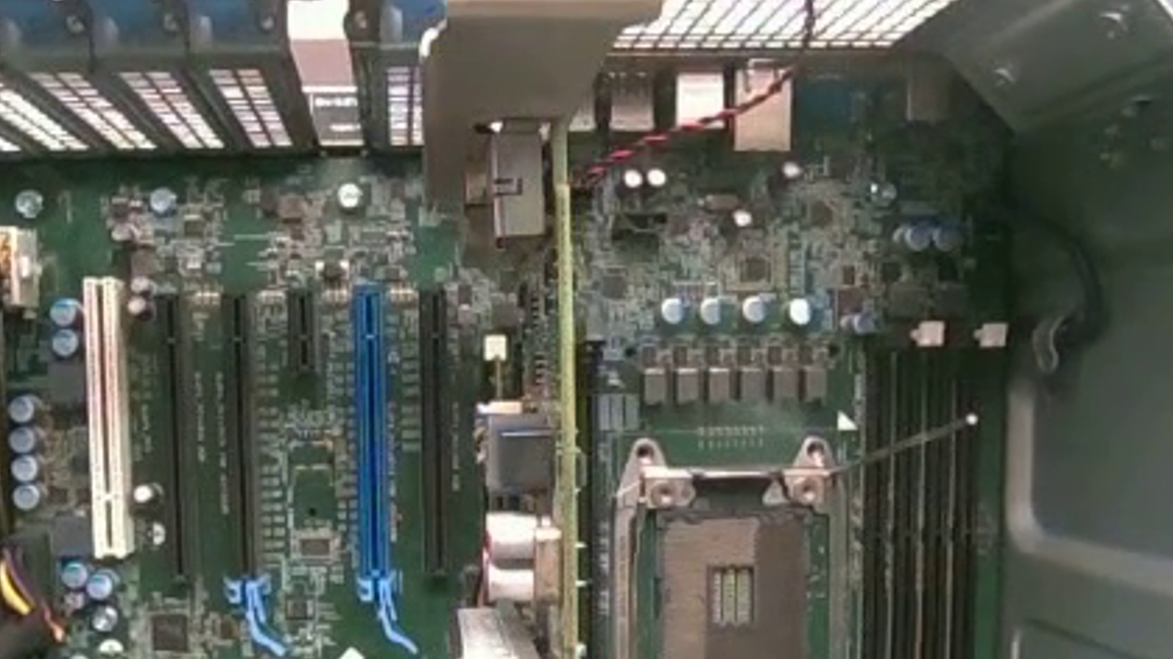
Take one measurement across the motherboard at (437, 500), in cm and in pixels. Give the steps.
True span ≈ 31.8 cm
Edge pixels: (14, 504), (997, 497)
Apparent span = sqrt((997 - 14)^2 + (504 - 497)^2) = 983 px
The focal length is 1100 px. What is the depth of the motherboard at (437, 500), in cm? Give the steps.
Depth = focal length * true span / apparent span = 1100 * 31.8 / 983 = 35.6 cm
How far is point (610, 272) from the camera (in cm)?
35.1
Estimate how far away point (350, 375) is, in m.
0.35
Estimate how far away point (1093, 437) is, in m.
0.32
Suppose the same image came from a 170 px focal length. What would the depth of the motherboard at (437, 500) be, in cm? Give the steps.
Depth = focal length * true span / apparent span = 170 * 31.8 / 983 = 5.5 cm
